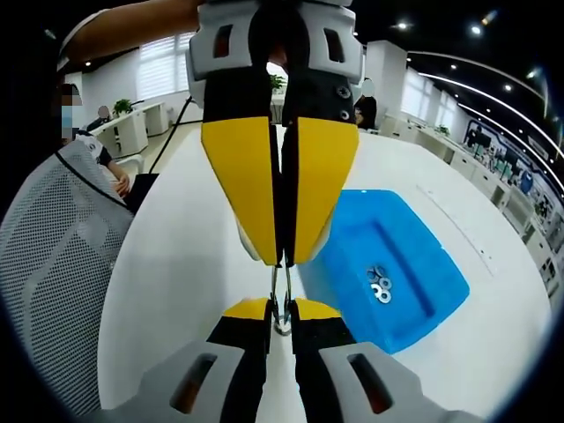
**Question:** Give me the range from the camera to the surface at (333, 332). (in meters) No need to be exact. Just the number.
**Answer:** 0.07

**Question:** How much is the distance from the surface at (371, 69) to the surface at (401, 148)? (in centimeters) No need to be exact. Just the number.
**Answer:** 377

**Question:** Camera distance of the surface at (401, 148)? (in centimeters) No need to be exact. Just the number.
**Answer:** 65

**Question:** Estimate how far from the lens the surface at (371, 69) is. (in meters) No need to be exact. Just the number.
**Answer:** 2.74

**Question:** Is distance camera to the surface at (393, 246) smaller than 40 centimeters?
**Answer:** yes

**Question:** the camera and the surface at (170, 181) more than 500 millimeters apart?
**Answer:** no

